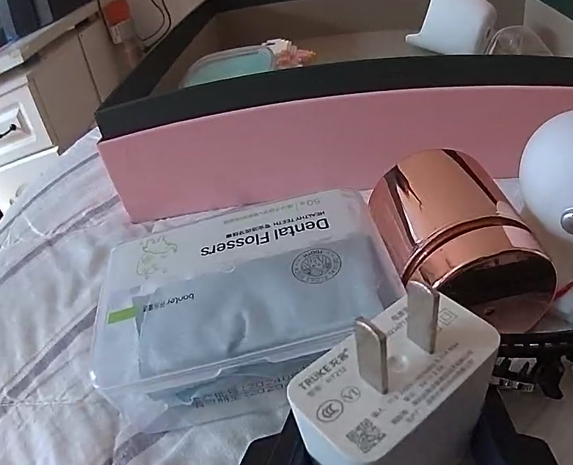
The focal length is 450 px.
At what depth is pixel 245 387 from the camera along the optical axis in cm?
12.4

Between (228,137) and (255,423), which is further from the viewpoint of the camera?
(228,137)

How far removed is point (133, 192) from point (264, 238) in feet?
0.32

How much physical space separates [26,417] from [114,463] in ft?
0.16

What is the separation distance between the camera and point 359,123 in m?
0.18

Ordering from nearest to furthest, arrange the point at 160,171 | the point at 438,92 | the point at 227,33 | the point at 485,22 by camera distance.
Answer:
the point at 438,92 → the point at 160,171 → the point at 485,22 → the point at 227,33

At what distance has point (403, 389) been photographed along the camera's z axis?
72mm

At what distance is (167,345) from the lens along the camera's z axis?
0.399 ft

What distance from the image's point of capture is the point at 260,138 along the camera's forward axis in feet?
0.61

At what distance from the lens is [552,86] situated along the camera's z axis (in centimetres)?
15.8

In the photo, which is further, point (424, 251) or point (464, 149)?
point (464, 149)

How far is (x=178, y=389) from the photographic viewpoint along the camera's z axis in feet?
0.39

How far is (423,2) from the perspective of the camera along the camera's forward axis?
1.129 ft

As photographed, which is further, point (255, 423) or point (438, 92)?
point (438, 92)

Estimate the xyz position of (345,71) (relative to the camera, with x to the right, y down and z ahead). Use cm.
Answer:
(2.0, -6.3, 16.7)

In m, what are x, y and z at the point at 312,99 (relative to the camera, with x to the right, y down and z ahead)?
(0.009, -0.052, 0.173)

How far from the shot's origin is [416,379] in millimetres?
74

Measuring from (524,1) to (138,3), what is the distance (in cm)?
124.5

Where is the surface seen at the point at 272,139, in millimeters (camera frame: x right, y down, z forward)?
(-7, -38, 185)

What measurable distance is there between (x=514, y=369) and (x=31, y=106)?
108.3 cm

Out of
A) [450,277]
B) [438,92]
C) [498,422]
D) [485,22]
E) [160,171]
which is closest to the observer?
[498,422]

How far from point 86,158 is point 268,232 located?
0.20m

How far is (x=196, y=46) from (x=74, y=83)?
91.9 centimetres
